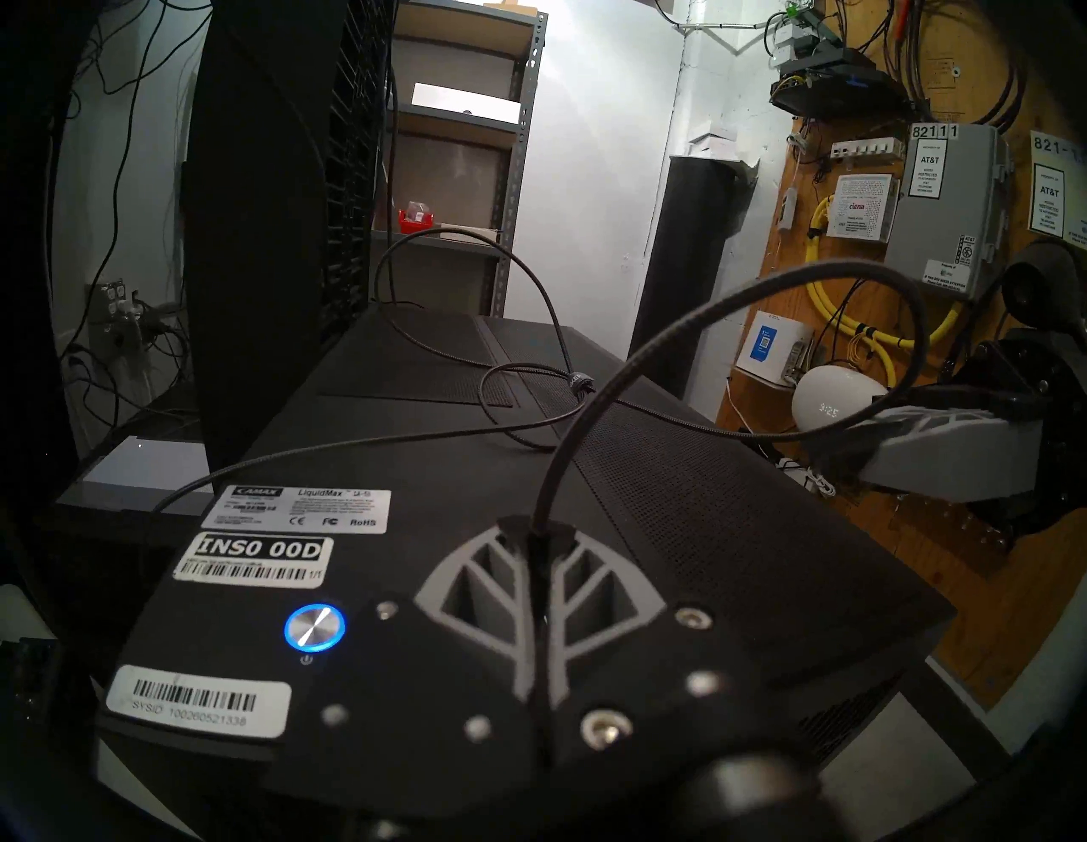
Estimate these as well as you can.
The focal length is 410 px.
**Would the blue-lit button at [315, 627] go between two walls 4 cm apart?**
Yes

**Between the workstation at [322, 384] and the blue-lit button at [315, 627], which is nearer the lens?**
The blue-lit button

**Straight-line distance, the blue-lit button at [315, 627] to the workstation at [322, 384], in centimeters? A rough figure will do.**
~21 cm

